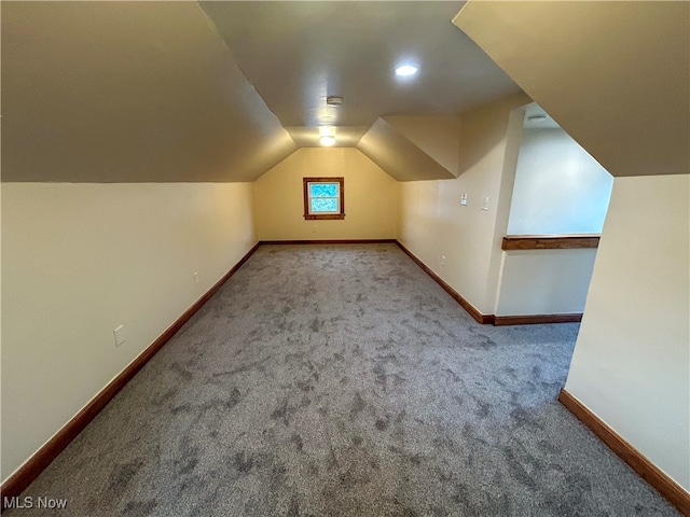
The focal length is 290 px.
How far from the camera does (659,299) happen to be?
4.22 ft

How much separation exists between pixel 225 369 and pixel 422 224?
11.2ft

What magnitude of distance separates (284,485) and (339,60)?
216cm

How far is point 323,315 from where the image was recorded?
2.95 m

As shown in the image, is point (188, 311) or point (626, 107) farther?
point (188, 311)

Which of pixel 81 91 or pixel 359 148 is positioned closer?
pixel 81 91

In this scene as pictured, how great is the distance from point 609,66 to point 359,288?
2.99 m

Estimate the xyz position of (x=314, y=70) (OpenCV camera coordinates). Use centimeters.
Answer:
(-19, -116, 181)

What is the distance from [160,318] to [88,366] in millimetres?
755

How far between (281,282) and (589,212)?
3.52m

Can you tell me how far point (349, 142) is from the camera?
16.4 feet

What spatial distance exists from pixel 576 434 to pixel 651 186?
4.20 feet

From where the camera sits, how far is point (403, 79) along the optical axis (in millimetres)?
1946

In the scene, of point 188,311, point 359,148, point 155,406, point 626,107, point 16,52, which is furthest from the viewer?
point 359,148

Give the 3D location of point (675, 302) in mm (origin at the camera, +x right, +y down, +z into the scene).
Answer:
(1382, 183, 1229)

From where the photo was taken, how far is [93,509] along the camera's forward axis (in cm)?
118

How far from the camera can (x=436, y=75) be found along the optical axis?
1901mm

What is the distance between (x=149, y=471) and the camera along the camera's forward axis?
134 centimetres

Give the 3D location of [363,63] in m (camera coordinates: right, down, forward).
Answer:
(0.11, -1.13, 1.70)

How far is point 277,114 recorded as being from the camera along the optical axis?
2.91m

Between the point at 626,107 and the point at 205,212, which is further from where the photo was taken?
the point at 205,212

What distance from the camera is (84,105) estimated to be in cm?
118

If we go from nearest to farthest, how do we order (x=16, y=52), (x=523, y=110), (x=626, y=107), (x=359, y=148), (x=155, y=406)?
(x=16, y=52), (x=626, y=107), (x=155, y=406), (x=523, y=110), (x=359, y=148)
